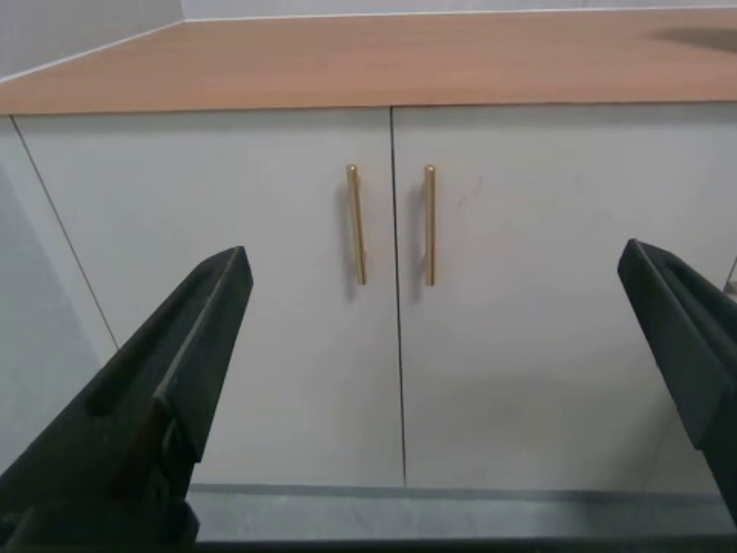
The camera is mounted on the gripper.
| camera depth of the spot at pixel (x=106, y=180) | 57.8 centimeters |
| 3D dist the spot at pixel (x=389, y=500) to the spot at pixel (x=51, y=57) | 88.0 centimeters |
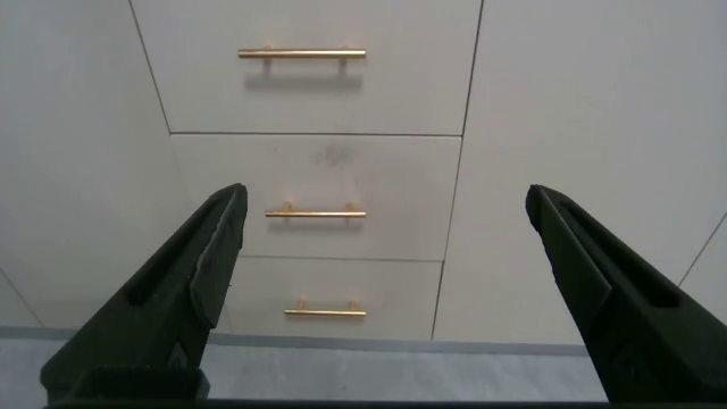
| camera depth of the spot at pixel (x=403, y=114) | 47.2 centimeters |
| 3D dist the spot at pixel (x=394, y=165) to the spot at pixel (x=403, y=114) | 7.4 centimeters |
